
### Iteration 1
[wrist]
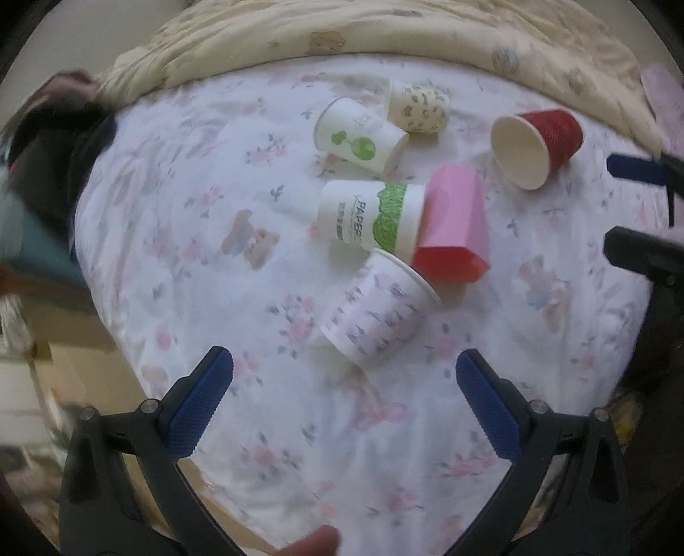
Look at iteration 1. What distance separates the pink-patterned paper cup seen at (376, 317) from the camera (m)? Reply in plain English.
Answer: Looking through the camera, the pink-patterned paper cup seen at (376, 317) is about 0.171m away.

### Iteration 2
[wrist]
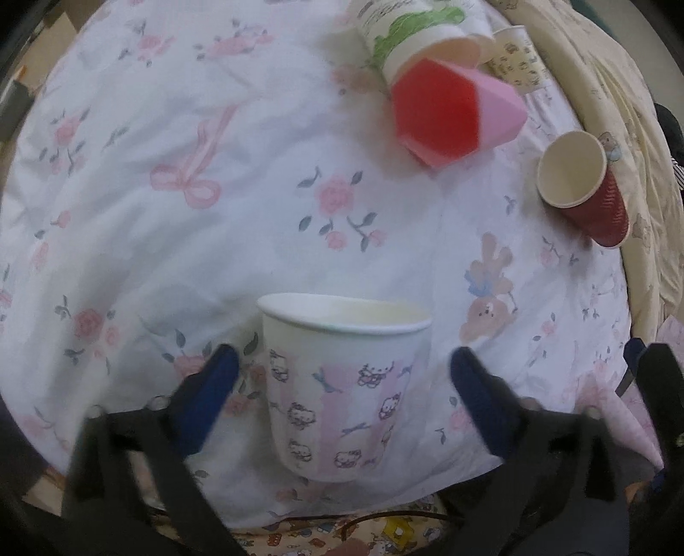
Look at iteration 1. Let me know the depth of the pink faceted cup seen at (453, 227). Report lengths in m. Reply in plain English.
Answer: The distance from the camera to the pink faceted cup seen at (453, 227) comes out to 0.182m.

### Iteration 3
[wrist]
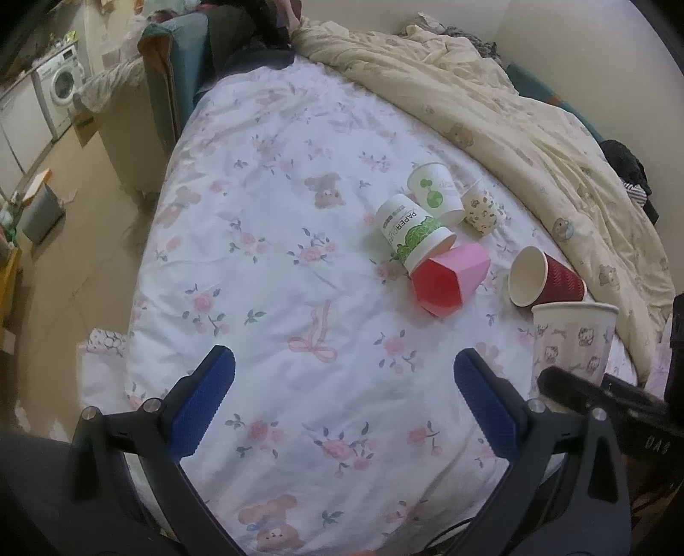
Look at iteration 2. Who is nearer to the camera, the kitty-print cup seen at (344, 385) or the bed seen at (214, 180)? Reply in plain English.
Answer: Of the kitty-print cup seen at (344, 385) and the bed seen at (214, 180), the shallower in depth is the kitty-print cup.
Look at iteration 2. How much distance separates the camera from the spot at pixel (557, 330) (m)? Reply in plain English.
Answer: Measured from the camera, the spot at pixel (557, 330) is 0.192m away.
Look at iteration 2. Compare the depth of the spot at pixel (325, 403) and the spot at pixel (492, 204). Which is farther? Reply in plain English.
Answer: Of the spot at pixel (325, 403) and the spot at pixel (492, 204), the one with the larger depth is the spot at pixel (492, 204).
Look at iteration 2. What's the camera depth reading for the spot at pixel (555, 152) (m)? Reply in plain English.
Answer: From where the picture was taken, the spot at pixel (555, 152) is about 0.180m away.
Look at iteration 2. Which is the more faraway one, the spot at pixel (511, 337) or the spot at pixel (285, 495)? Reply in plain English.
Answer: Measured from the camera, the farther of the spot at pixel (511, 337) and the spot at pixel (285, 495) is the spot at pixel (511, 337).
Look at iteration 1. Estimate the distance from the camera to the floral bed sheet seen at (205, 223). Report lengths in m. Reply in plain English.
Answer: Along the camera's viewing axis, the floral bed sheet seen at (205, 223) is 0.272m out.
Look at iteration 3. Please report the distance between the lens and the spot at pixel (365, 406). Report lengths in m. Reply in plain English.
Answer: The camera sees the spot at pixel (365, 406) at a depth of 0.223m.
